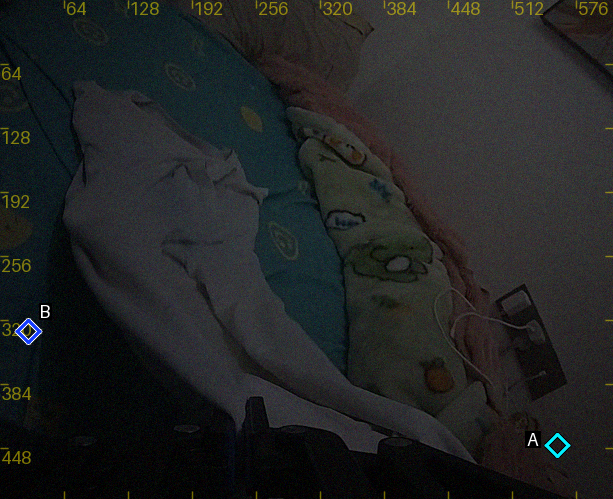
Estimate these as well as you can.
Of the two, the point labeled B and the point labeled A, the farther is the point labeled A.
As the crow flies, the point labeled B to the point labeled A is 95cm.
